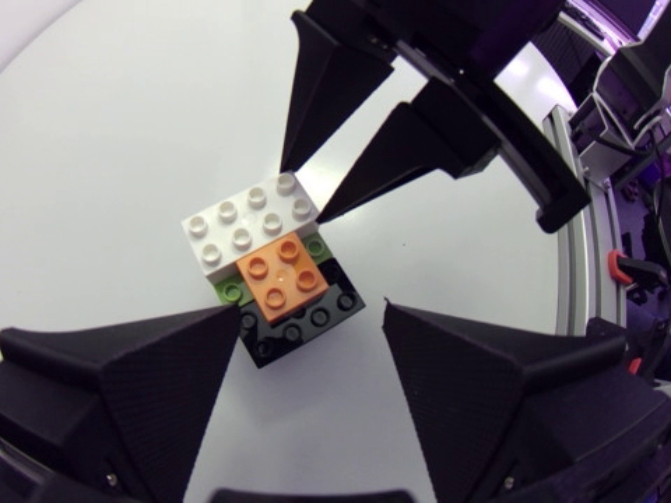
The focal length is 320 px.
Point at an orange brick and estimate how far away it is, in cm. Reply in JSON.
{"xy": [278, 270], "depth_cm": 14.0}
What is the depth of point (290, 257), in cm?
14.1
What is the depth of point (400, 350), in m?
0.103
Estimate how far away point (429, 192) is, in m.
0.253
